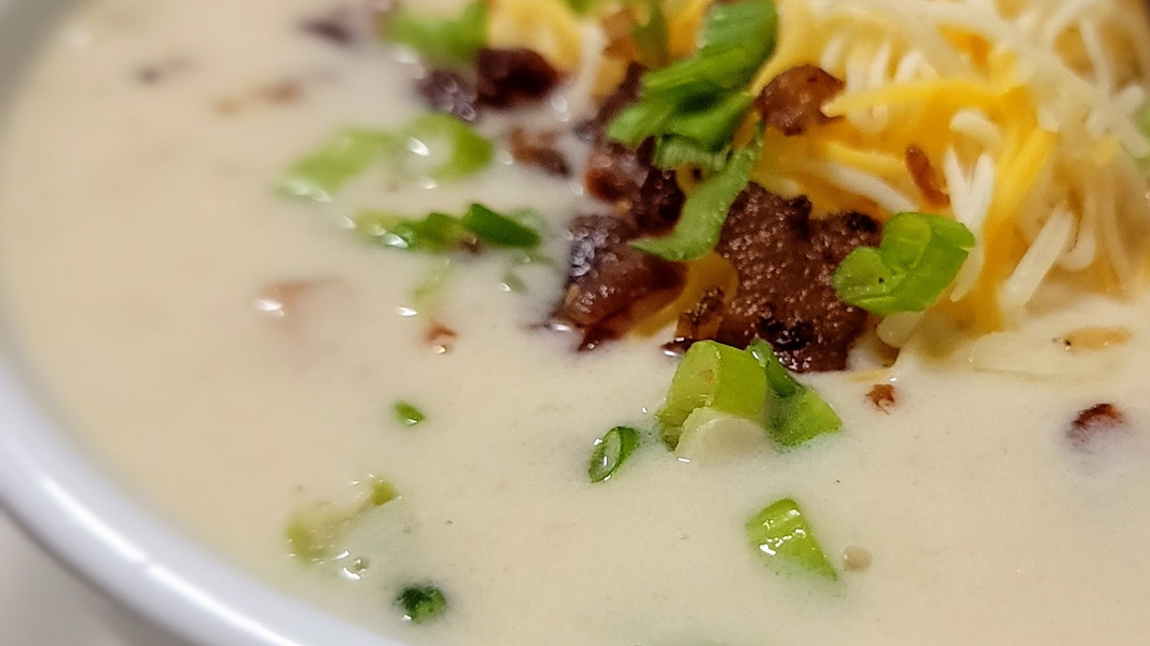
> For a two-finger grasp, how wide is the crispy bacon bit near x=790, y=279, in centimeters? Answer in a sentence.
Measured across, the crispy bacon bit near x=790, y=279 comes to 1.2 centimeters.
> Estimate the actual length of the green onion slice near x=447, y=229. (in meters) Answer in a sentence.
The span of the green onion slice near x=447, y=229 along its longest direction is 0.013 meters.
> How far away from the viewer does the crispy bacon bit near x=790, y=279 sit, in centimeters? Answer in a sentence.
Relative to the camera, the crispy bacon bit near x=790, y=279 sits at a depth of 15.7 centimeters.
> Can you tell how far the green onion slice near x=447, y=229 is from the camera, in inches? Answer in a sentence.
From the lens, the green onion slice near x=447, y=229 is about 6.5 inches away.
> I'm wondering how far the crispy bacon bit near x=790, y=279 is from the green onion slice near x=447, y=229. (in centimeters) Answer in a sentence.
The distance separating the green onion slice near x=447, y=229 and the crispy bacon bit near x=790, y=279 is roughly 2.6 centimeters.
